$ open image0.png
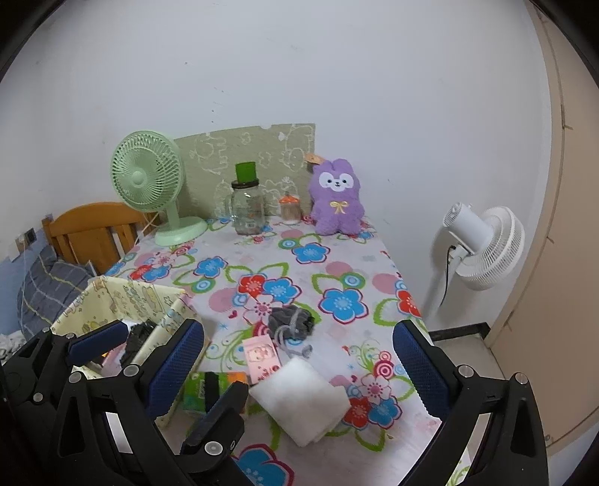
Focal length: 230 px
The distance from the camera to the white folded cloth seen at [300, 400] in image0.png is 207 mm.
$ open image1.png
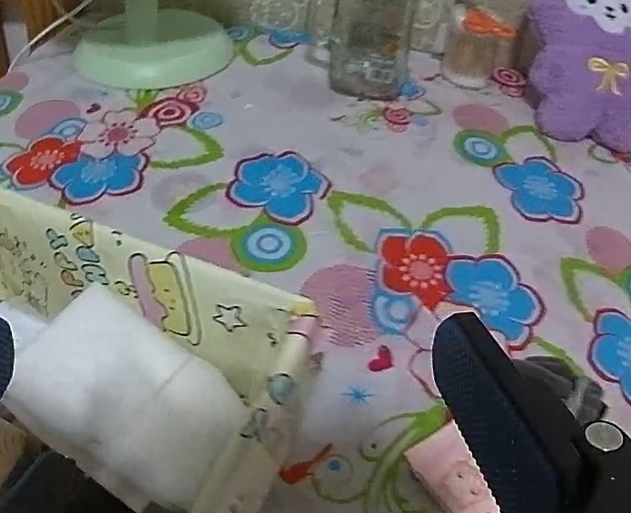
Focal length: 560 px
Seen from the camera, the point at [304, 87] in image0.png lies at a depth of 521 mm.
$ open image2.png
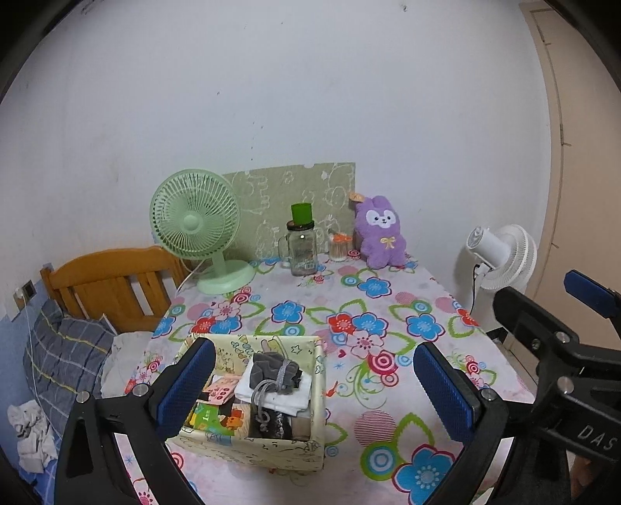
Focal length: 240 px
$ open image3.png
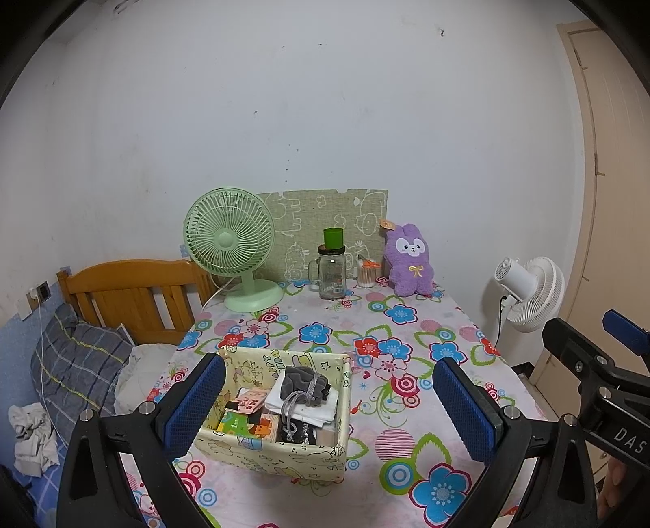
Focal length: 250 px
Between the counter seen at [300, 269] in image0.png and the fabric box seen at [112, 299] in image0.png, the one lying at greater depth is the counter.
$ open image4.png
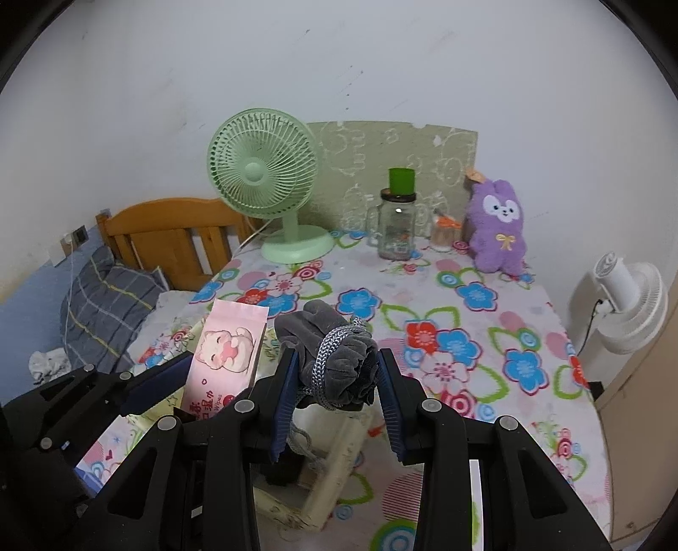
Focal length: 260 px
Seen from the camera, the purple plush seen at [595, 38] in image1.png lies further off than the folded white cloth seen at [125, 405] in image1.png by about 267 mm.
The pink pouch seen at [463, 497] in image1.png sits 249 mm from the camera.
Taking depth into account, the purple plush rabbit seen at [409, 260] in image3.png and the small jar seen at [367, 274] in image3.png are 132 mm apart.
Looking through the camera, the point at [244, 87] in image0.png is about 520 mm away.
